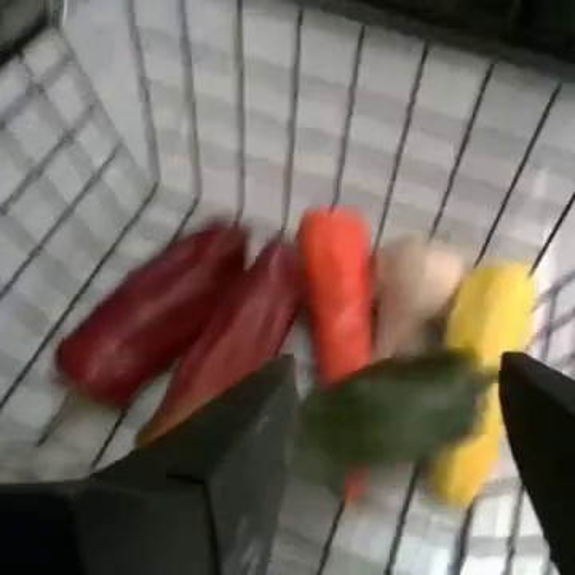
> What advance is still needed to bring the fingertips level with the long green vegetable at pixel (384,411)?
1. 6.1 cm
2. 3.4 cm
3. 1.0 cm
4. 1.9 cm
1. 6.1 cm
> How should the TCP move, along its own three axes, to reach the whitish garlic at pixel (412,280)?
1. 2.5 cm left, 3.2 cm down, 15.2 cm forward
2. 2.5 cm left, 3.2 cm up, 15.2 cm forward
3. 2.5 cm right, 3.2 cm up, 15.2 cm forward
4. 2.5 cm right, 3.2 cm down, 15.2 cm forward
4. 2.5 cm right, 3.2 cm down, 15.2 cm forward
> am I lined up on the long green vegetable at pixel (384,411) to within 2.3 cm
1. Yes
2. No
2. No
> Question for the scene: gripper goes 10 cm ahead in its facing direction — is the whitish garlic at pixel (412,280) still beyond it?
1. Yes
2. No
1. Yes
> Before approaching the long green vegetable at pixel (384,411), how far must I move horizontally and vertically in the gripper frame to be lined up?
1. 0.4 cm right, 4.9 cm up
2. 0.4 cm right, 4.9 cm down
2. 0.4 cm right, 4.9 cm down
